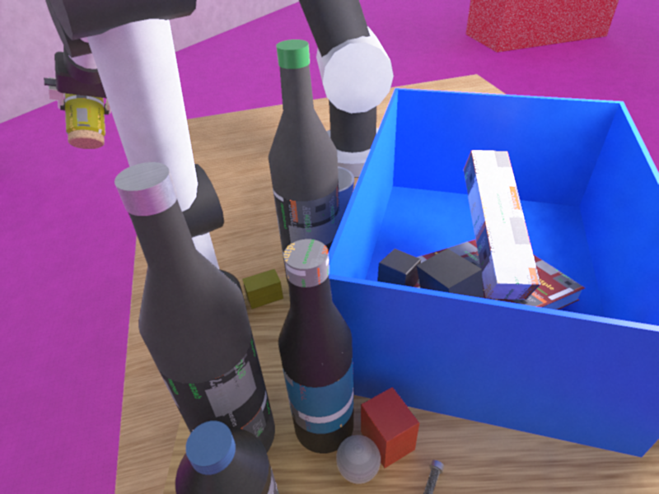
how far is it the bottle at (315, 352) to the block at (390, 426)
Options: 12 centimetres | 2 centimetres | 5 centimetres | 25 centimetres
12 centimetres
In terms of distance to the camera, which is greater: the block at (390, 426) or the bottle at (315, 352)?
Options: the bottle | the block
the block
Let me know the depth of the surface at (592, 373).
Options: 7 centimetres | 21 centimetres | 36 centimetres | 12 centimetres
36 centimetres
